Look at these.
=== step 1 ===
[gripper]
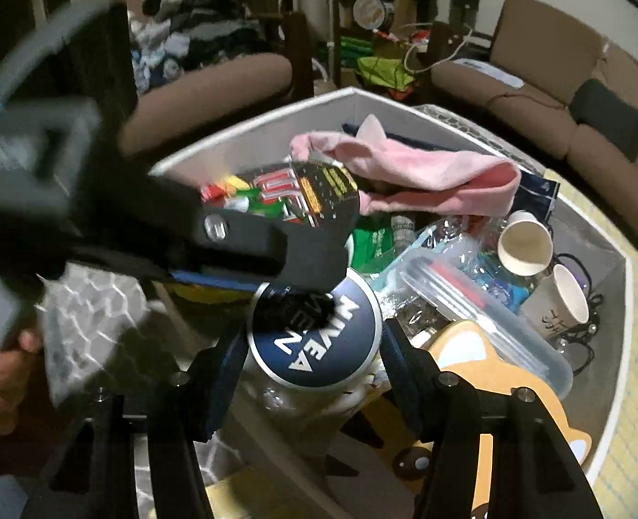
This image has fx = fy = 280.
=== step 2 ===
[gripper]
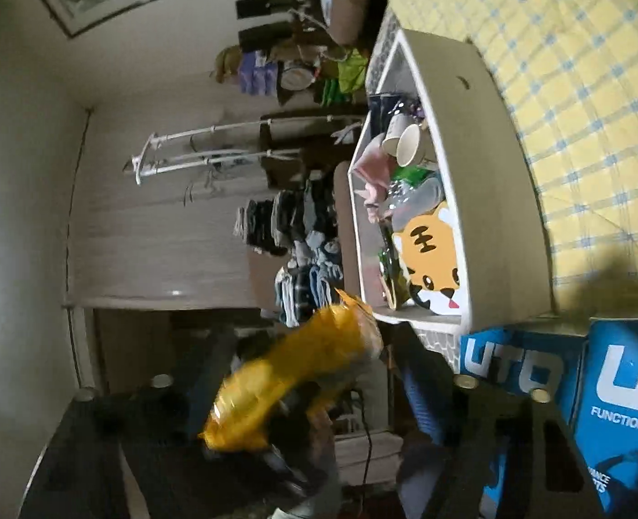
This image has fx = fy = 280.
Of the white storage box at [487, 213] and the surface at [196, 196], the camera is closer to the white storage box at [487, 213].
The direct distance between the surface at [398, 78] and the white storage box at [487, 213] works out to 22.7 centimeters.
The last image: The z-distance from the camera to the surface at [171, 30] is 129.3 centimeters.
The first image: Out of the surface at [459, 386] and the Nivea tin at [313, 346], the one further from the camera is the Nivea tin at [313, 346].
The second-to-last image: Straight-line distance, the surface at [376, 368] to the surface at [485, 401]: 8.6 centimeters.
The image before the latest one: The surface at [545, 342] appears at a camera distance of 12.4 centimeters.
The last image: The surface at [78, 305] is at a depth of 174.1 centimeters.
